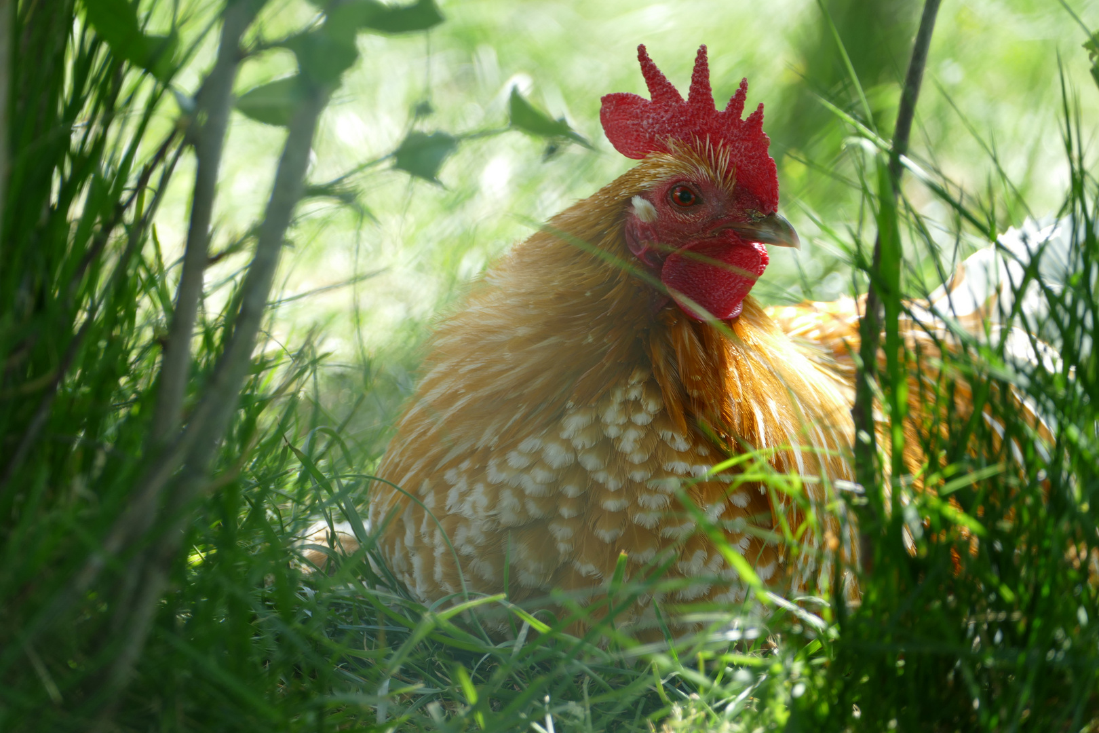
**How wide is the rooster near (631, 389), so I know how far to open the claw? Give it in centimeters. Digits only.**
21.9

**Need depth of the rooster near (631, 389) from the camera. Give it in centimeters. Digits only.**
44.9

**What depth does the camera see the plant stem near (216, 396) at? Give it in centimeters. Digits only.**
32.4

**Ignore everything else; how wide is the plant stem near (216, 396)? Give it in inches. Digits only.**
0.3

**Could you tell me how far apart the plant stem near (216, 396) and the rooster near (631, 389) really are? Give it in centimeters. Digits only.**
18.0

